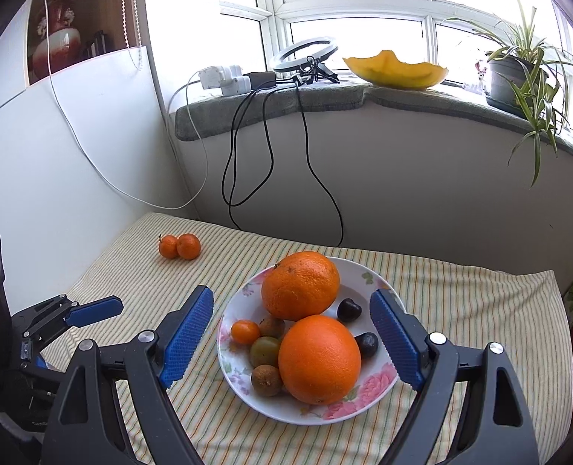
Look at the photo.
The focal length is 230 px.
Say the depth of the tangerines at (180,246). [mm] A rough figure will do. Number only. 322
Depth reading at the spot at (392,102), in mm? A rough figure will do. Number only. 280
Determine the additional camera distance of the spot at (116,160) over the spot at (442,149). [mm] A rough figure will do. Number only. 93
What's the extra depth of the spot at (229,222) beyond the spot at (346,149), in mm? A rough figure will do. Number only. 235
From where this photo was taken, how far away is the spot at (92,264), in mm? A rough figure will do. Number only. 356
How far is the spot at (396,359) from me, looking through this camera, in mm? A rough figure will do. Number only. 74
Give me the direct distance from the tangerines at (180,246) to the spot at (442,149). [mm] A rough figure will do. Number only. 433
